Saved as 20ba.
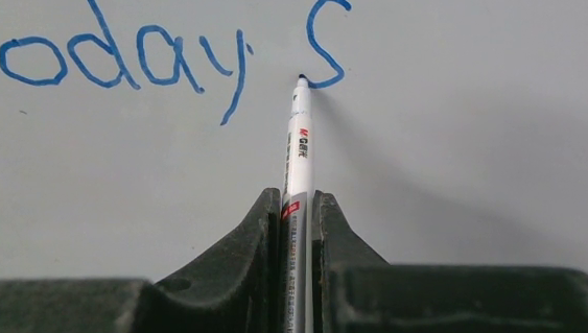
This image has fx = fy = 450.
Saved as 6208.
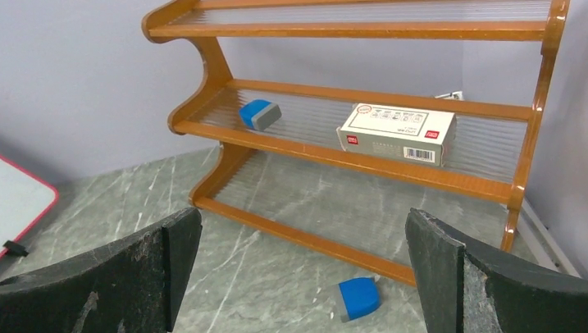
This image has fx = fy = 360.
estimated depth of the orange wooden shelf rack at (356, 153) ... 0.405 m
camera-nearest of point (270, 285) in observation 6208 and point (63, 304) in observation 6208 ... point (63, 304) in observation 6208
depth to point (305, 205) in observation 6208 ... 0.586 m
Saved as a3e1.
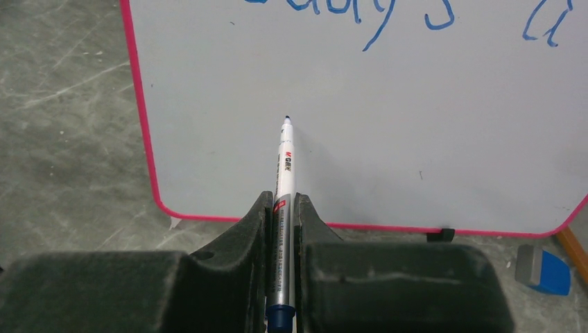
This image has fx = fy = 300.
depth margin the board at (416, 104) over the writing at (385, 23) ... 0.033 m
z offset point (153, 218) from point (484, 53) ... 0.077 m
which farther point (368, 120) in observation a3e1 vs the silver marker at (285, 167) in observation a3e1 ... point (368, 120) in observation a3e1
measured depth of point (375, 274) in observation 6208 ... 0.458 m
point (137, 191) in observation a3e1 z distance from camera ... 0.297 m
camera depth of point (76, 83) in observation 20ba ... 0.208 m
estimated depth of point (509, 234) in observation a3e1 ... 0.319 m
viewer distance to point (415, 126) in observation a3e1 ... 0.245 m
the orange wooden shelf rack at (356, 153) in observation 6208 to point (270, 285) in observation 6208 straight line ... 0.223 m
